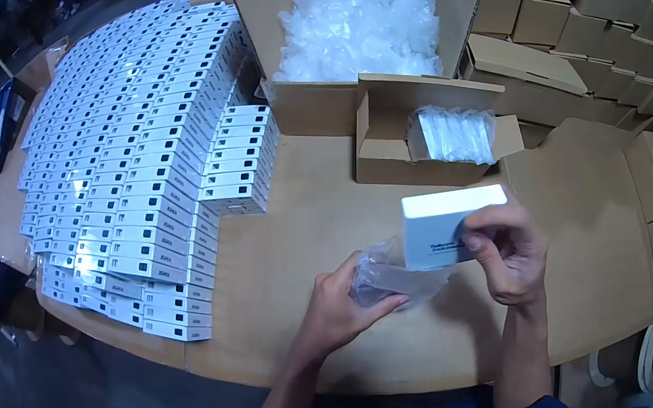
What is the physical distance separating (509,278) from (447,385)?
28.2cm

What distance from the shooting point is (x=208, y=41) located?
0.44 meters

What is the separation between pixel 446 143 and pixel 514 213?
0.25 m

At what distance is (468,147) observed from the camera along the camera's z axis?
0.41 metres

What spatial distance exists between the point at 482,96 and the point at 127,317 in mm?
658

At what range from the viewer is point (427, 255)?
10.03 inches

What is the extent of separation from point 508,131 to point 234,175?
1.437ft

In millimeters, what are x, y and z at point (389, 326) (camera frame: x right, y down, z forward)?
(94, 194, 430)

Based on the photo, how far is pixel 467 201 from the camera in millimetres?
211

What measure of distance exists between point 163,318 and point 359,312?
0.29 m

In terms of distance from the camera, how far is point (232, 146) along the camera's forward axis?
1.522 feet

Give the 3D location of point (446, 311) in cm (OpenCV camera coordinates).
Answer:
(18.7, 17.4, 42.1)

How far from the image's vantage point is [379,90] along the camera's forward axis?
46.6 centimetres

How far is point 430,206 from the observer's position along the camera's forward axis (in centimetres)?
21.4

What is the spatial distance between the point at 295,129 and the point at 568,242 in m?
0.58

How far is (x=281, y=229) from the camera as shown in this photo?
496mm

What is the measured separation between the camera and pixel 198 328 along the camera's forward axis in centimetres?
39.5

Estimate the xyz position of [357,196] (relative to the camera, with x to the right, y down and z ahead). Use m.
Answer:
(0.054, -0.014, 0.512)
